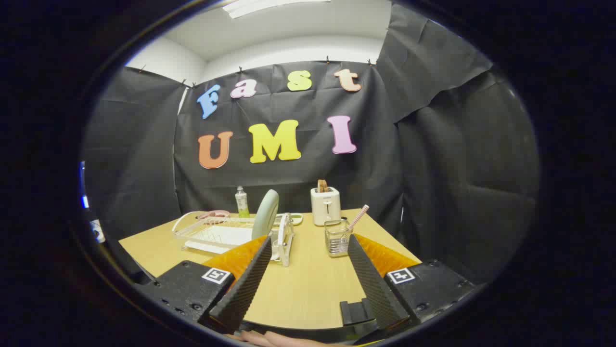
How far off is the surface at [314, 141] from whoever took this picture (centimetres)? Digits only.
101
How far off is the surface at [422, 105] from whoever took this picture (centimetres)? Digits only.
60
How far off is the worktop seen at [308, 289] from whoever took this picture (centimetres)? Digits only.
25
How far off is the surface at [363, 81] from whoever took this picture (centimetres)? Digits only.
99
